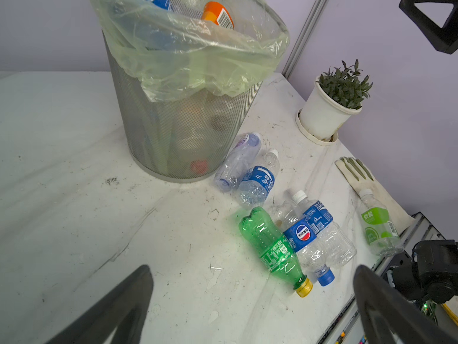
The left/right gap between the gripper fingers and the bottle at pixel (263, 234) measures 0.7 inches right.
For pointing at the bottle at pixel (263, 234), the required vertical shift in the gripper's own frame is down.
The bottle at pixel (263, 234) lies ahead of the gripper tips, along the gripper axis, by 8.0 inches.
